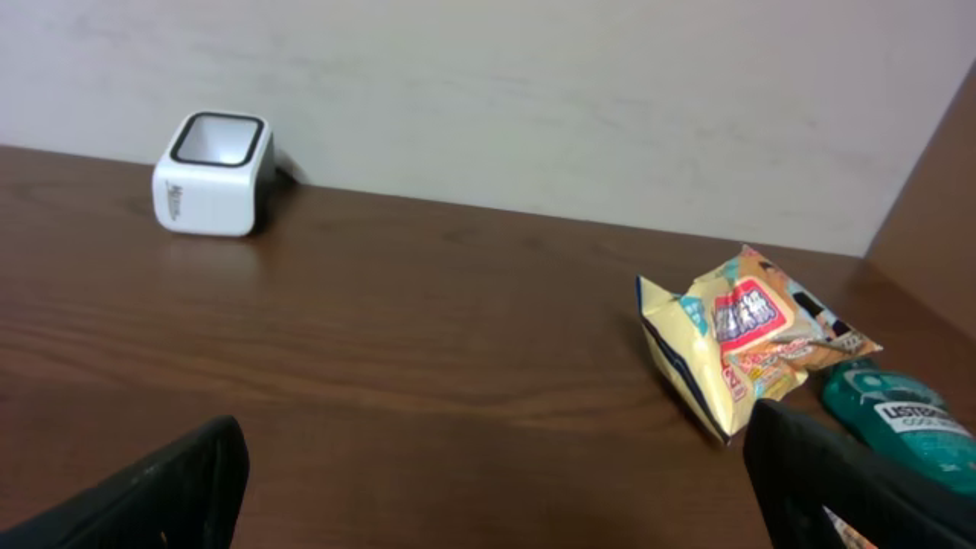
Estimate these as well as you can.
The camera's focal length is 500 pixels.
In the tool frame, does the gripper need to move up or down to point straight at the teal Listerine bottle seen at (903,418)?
down

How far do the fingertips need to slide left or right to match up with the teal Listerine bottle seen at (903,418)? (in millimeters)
281 mm to the right

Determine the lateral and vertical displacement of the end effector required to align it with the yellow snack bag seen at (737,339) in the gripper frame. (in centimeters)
19.7 cm to the right, then 13.7 cm down

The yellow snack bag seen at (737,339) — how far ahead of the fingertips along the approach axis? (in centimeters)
about 26.0 cm

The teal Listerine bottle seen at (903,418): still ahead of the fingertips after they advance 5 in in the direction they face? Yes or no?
yes

